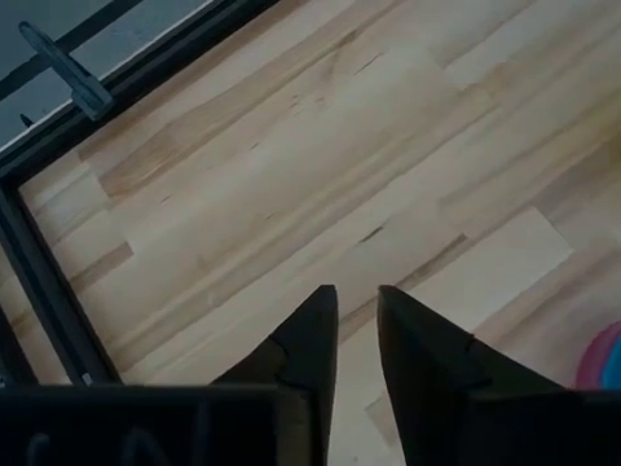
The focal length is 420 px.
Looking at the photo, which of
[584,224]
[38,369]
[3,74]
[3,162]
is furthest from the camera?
[3,74]

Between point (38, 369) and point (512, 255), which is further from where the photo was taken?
point (38, 369)

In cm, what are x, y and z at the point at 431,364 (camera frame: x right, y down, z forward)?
(2.0, 2.1, 6.7)

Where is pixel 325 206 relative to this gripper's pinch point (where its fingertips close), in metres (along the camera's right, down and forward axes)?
(-0.002, -0.040, 0.199)

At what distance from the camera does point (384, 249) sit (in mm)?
296

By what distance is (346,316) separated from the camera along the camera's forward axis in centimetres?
29.0

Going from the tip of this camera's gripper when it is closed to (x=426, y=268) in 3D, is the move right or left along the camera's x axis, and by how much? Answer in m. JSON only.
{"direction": "right", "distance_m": 0.068}

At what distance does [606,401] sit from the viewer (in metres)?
0.034

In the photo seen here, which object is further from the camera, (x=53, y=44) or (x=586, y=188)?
(x=53, y=44)

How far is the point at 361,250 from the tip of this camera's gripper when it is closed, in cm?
19.1

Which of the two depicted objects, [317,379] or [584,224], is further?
[584,224]

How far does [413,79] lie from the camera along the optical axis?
32.0 centimetres

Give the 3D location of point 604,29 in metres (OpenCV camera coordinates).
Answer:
(0.222, -0.154, 0.307)

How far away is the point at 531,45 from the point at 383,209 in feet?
0.557

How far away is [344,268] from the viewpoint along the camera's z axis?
0.297 metres

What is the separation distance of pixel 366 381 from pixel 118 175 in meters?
0.247

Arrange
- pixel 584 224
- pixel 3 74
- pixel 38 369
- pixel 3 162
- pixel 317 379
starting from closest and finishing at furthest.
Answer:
1. pixel 317 379
2. pixel 584 224
3. pixel 38 369
4. pixel 3 162
5. pixel 3 74

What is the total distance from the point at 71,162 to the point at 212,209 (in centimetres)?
12.9

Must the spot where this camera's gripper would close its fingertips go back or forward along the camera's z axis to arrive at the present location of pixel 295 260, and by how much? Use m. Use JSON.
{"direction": "forward", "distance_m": 0.194}

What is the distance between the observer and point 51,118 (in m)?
0.332

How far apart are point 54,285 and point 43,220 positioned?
6.1 cm

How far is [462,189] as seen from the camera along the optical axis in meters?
0.297

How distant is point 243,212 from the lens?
31.6 centimetres

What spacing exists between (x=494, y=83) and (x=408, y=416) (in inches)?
11.75

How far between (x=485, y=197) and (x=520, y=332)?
95mm

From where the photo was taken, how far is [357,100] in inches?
12.69

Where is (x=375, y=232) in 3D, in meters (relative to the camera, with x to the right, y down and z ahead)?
(0.047, 0.000, 0.299)
